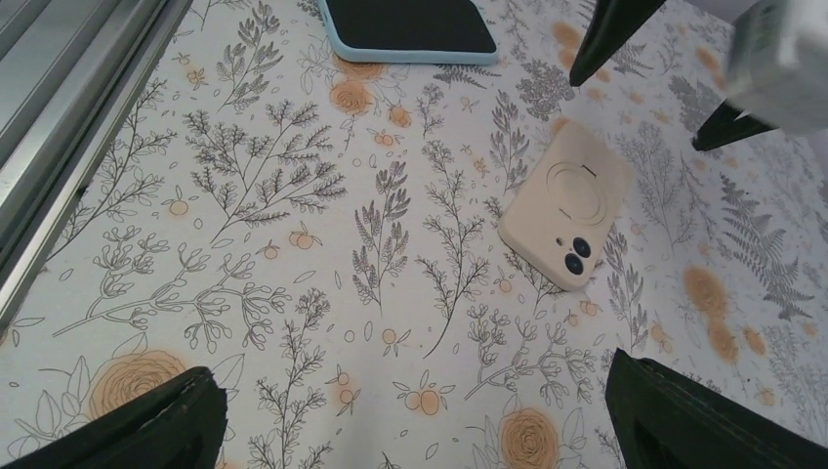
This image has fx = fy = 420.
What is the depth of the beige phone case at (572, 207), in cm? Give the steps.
Physical span: about 7.8 cm
Edge pixels: (528, 178), (608, 231)
Span in the image = sqrt((608 - 528)^2 + (231 - 178)^2) = 96 px
Distance = focal length * physical span / span in the image = 420 * 7.8 / 96 = 34.1 cm
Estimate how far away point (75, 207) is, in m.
0.212
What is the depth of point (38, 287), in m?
0.192
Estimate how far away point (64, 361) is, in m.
0.184
